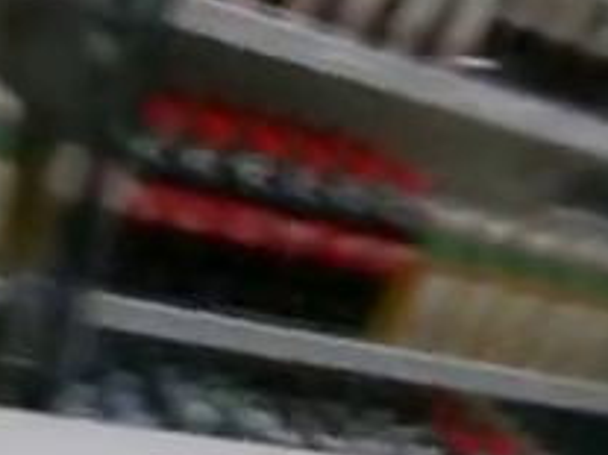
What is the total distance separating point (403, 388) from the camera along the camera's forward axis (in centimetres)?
161.5

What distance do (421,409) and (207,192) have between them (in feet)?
1.920

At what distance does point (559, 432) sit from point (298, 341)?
2.133 feet

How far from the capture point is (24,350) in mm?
1022

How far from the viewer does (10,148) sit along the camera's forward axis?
1.081 m

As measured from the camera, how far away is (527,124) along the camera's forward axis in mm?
1365

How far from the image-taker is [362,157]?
1.342 meters

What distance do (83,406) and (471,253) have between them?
0.571 m

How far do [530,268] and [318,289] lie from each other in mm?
323

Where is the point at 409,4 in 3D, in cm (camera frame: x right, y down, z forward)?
(12.0, -27.0, 127.2)

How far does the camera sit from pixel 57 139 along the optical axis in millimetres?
1005

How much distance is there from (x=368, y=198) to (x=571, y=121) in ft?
0.965

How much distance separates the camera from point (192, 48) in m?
1.427

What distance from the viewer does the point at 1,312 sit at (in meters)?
1.059

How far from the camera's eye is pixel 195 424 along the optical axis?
1242 mm

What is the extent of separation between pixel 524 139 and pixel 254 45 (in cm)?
76.3

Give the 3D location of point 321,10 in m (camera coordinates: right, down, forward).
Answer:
(0.014, -0.259, 1.230)

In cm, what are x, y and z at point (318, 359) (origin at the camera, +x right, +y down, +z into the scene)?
(1.5, 17.4, 129.0)
